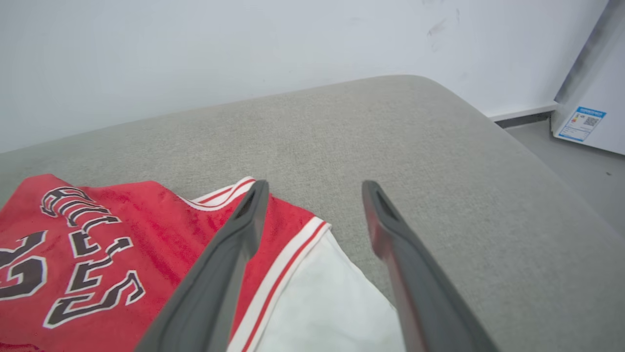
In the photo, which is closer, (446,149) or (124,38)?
(446,149)

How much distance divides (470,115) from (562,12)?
1.990ft

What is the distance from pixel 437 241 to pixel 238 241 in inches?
7.44

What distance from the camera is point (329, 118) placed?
346 mm

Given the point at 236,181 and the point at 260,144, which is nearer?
the point at 236,181

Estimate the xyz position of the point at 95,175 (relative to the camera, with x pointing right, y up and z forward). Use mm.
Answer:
(-288, -4, 309)

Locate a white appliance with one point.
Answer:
(591, 107)

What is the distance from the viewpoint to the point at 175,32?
48.8cm

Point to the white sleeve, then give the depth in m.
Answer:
(322, 303), 0.177 m

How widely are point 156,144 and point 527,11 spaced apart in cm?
89.1

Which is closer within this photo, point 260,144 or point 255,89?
point 260,144

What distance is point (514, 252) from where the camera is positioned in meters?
0.191

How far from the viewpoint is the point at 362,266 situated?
196 millimetres

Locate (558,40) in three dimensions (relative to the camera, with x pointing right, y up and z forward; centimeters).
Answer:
(70.4, 37.5, 63.2)

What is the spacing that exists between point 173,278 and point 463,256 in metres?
0.234

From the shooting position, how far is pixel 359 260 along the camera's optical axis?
0.651 ft

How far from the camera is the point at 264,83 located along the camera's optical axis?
23.12 inches

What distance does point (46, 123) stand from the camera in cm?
56.0

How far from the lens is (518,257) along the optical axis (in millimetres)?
187
